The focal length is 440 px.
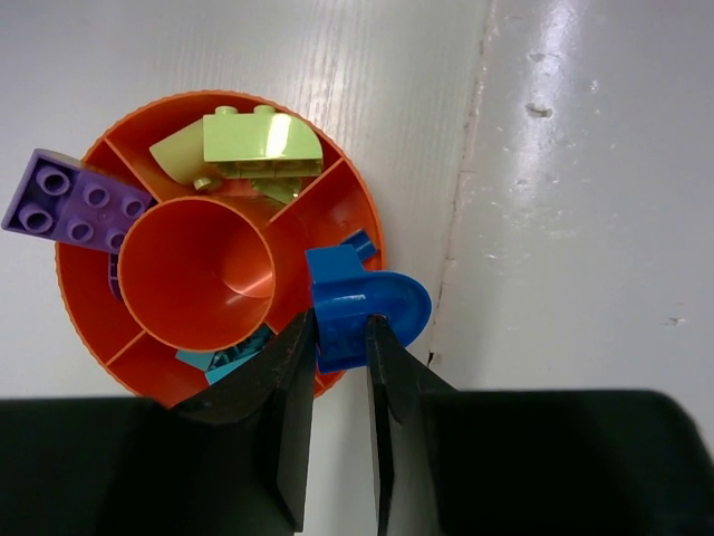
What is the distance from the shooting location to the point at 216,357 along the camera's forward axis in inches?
8.53

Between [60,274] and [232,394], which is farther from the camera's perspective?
[60,274]

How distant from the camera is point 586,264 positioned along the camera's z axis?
274mm

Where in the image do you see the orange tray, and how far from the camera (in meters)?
(67,293), 0.197 meters

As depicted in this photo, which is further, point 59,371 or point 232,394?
point 59,371

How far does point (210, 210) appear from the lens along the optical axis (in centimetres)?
19.2

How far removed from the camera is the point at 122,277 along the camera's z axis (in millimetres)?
169

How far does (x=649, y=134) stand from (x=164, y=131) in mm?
272

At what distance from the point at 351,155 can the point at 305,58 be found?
0.211 feet

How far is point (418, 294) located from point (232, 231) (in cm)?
12.9

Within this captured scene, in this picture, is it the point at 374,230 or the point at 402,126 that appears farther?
the point at 402,126

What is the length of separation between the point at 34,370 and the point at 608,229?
396 mm

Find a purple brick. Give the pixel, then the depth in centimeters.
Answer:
(73, 201), 17.2 centimeters

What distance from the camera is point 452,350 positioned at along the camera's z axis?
28.7 cm

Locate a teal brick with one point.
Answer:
[223, 355]

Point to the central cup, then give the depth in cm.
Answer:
[195,274], 22.2 cm

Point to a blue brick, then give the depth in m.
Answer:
[346, 302], 0.145 m

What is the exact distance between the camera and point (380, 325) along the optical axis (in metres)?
0.127

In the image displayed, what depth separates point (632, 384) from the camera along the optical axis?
0.285m

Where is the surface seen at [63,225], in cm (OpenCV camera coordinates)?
(-11.9, -1.7, 17.3)

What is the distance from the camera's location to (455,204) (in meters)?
0.273

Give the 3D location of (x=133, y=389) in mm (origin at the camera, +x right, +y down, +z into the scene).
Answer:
(-107, 56, 203)
